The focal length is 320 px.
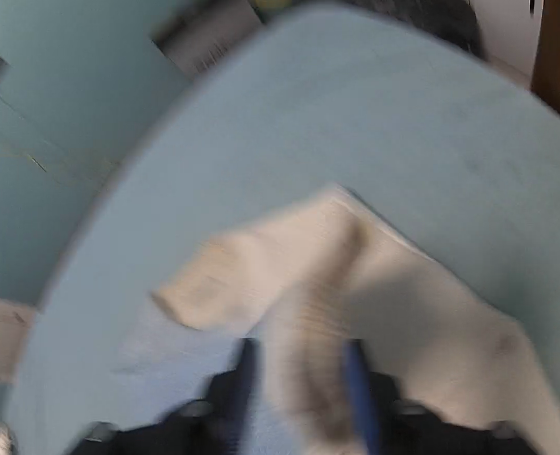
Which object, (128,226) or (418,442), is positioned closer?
(418,442)

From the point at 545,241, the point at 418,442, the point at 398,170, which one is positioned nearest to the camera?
the point at 418,442

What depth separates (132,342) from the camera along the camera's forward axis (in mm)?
427

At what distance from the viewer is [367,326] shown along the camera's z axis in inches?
12.06

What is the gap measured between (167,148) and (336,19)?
1.324ft

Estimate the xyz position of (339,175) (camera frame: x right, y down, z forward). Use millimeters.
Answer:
(72, -64, 384)

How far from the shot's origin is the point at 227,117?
0.520 m

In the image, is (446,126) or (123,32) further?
(123,32)

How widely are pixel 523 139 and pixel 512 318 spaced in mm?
220

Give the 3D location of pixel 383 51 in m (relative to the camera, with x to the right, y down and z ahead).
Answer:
(0.155, -0.285, 0.429)

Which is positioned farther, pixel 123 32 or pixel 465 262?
pixel 123 32

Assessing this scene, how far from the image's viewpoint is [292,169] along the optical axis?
1.373 ft

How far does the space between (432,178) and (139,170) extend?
52.4 centimetres

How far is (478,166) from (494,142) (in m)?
0.043

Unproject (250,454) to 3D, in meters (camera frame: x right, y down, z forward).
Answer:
(-0.038, 0.252, 0.291)

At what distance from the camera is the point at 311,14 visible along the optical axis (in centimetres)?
54.9

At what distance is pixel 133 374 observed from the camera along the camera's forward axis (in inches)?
15.91

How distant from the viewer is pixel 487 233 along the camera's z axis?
11.30 inches

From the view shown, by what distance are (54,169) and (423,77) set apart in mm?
1774

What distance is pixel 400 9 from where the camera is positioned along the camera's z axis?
64.9cm

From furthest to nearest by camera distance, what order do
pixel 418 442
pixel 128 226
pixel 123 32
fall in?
1. pixel 123 32
2. pixel 128 226
3. pixel 418 442

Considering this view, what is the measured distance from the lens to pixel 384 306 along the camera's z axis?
30.7 centimetres

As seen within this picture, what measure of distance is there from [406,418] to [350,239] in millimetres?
270
